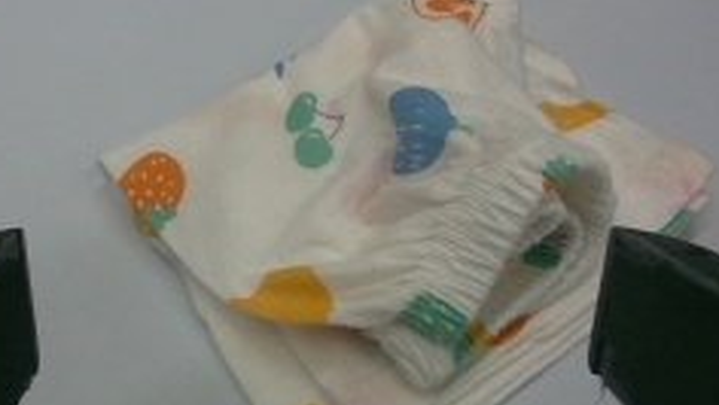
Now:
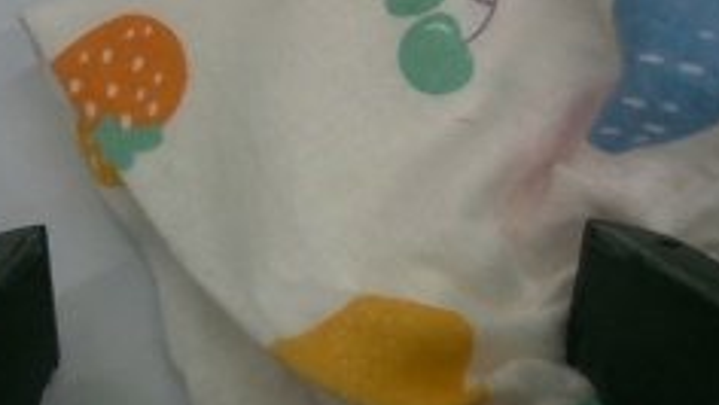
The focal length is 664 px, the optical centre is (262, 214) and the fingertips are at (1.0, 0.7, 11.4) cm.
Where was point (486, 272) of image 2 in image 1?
[349, 240]
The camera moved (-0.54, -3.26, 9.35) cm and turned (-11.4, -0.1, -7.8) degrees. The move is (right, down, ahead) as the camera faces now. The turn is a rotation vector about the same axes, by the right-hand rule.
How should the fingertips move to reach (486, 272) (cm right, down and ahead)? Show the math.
Match in image 1: (349, 240)
Lens distortion: small
Corrected for the turn = (349, 240) rotated by (11.4, 0.1, 7.8) degrees = (356, 119)
Disparity in y = 119 - 272 = -153 px
Pixels from centre = 119 - 214 = -95 px
Depth = (focal length * move down - pixels from centre * move ahead) / disparity = (664 * (-3.26) - (-95) * 9.35) / (-153) = (-2164.64 - (-888.25)) / (-153) = -1276.39 / (-153) = 8.3 cm
Right of the camera = (x - centre x) * depth / focal length = (486 - 262) * 8.3 / 664 = 2.8 cm
Down from the camera = (y - centre y) * depth / focal length = (272 - 214) * 8.3 / 664 = 0.7 cm
Offset = (right, down, depth) - fingertips = (2.8, 0.7, 8.3) - (1.0, 0.7, 11.4) = (1.8, 0.0, -3.1) cm
Between the fingers? maybe
